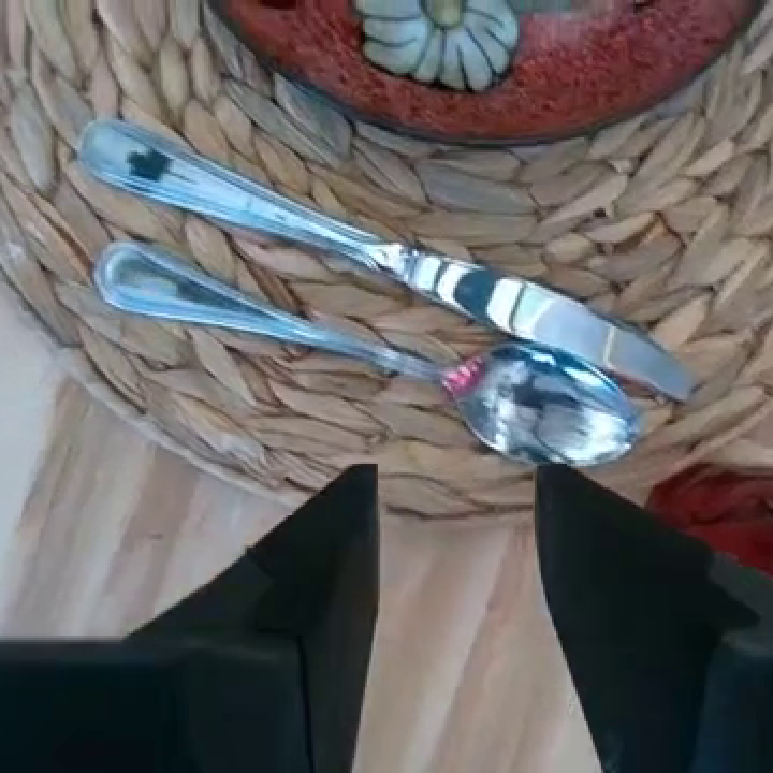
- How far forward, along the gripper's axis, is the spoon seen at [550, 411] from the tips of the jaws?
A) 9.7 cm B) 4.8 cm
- A
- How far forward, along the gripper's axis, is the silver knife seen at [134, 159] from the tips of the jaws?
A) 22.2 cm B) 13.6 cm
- B
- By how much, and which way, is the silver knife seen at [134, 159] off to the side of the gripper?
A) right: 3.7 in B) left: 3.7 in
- B
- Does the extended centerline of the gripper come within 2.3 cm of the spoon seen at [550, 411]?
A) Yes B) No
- B
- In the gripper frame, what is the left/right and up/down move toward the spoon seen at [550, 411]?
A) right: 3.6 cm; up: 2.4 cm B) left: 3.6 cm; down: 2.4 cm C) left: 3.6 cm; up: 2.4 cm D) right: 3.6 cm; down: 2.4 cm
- D
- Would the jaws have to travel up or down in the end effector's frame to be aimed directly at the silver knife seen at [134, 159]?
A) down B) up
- B
